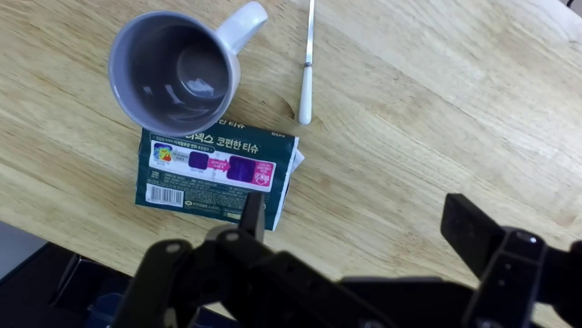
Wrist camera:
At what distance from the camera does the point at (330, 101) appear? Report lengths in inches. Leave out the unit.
14.4
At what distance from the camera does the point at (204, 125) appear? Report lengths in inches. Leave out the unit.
9.5
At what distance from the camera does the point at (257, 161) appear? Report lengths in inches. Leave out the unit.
13.8
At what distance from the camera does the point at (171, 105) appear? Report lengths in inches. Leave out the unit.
11.8
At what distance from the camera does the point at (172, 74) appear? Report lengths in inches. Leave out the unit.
13.0
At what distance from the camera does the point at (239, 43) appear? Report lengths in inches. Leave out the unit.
9.9
